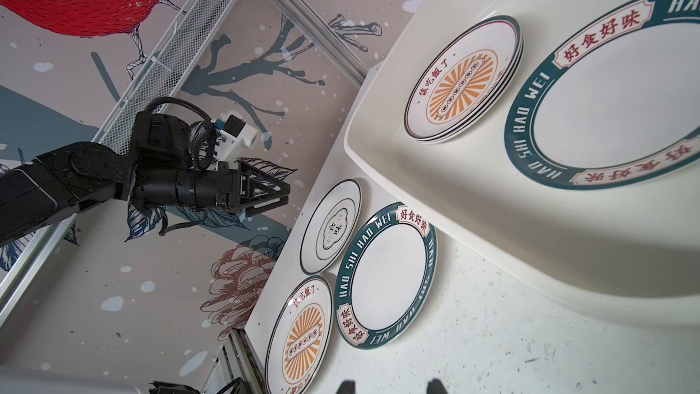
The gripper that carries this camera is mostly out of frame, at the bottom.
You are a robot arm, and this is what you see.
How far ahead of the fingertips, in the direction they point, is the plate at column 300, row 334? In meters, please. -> 0.27
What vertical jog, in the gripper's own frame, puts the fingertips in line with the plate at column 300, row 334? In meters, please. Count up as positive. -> -0.25
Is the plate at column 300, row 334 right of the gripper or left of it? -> left
